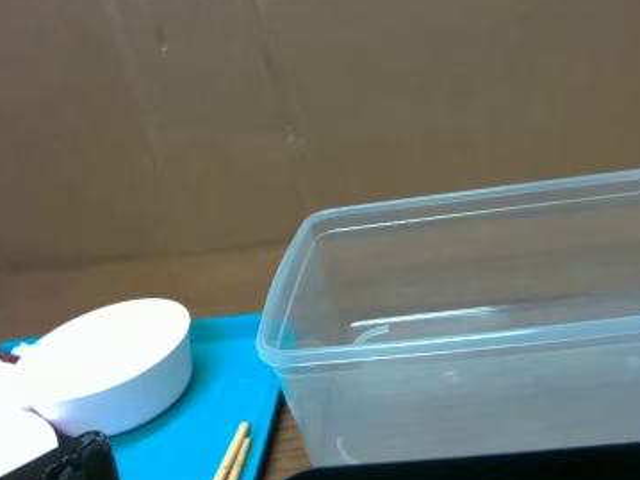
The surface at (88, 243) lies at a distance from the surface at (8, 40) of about 22.6 centimeters.
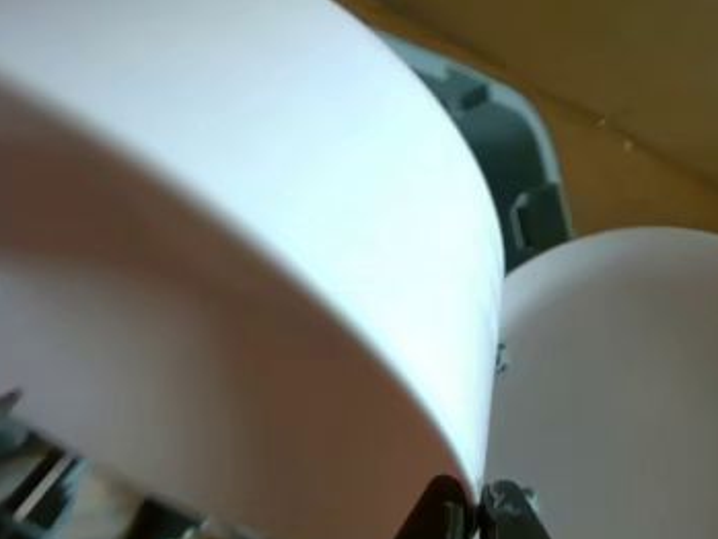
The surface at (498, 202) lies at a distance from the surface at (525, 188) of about 1.5 centimeters.
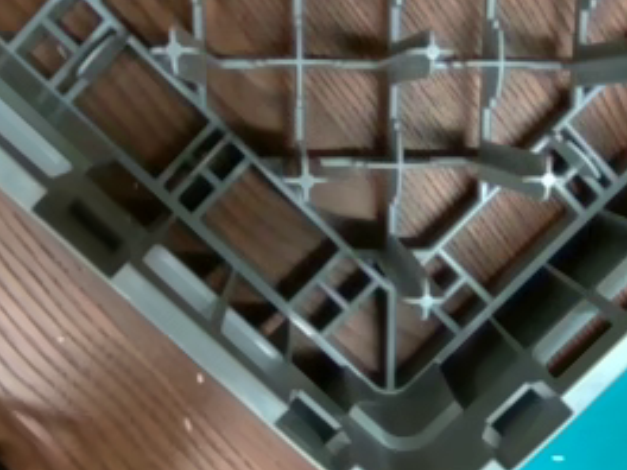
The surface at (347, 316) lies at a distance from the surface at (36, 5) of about 17.0 centimeters.
